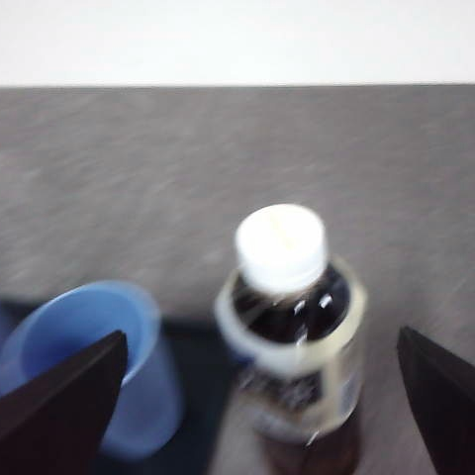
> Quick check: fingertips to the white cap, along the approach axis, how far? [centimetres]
3.8 cm from the fingertips.
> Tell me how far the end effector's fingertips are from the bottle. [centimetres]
The bottle is 3.7 cm away.
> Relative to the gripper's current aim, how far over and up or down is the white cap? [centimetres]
That's 0.5 cm to the right and 1.6 cm up.
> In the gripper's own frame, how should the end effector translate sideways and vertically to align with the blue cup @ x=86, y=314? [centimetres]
The alignment correction needed for the blue cup @ x=86, y=314 in gripper coordinates is 11.1 cm to the left and 7.5 cm down.
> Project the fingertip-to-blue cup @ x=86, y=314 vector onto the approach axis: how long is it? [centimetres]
The blue cup @ x=86, y=314 is 14.0 cm ahead.
